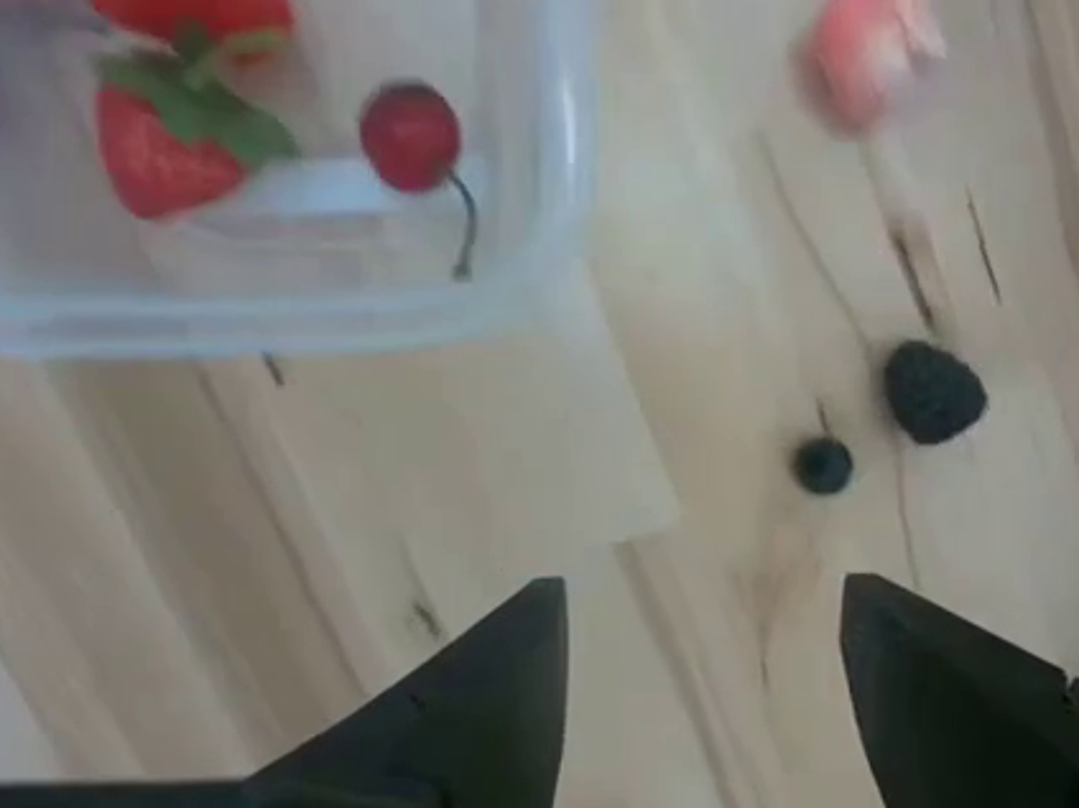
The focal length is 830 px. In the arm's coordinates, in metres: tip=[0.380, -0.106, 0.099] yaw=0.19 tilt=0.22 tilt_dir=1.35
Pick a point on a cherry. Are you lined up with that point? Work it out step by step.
Cherry: pixel (409, 133)
Where the gripper would land: (630, 467)
Error right in the picture ≈ -0.053 m
Error up in the picture ≈ 0.081 m
Picture right, in the arm's axes = (cos(yaw), sin(yaw)) = (cos(0.19), sin(0.19)) = (0.982, 0.189)
Picture up, in the arm's axes = (-sin(yaw), cos(yaw)) = (-0.189, 0.982)
Move = error right · picture right + error up · picture up = -0.053 · (0.982, 0.189) + 0.081 · (-0.189, 0.982) = (-0.067, 0.070) m
Target = tip + move = (0.380, -0.106) + (-0.067, 0.070) = (0.313, -0.036) m
Length of the move = √((-0.067)² + 0.070²) = 0.097 m
Lined up (within 0.02 m)? 0.097 ≥ 0.02, so no
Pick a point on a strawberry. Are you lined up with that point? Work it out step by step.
Strawberry: pixel (167, 141)
Where the gripper would land: (630, 467)
Error right in the picture ≈ -0.098 m
Error up in the picture ≈ 0.075 m
Picture right, in the arm's axes = (cos(yaw), sin(yaw)) = (cos(0.19), sin(0.19)) = (0.982, 0.189)
Picture up, in the arm's axes = (-sin(yaw), cos(yaw)) = (-0.189, 0.982)
Move = error right · picture right + error up · picture up = -0.098 · (0.982, 0.189) + 0.075 · (-0.189, 0.982) = (-0.110, 0.055) m
Target = tip + move = (0.380, -0.106) + (-0.110, 0.055) = (0.270, -0.051) m
Length of the move = √((-0.110)² + 0.055²) = 0.123 m
Lined up (within 0.02 m)? 0.123 ≥ 0.02, so no
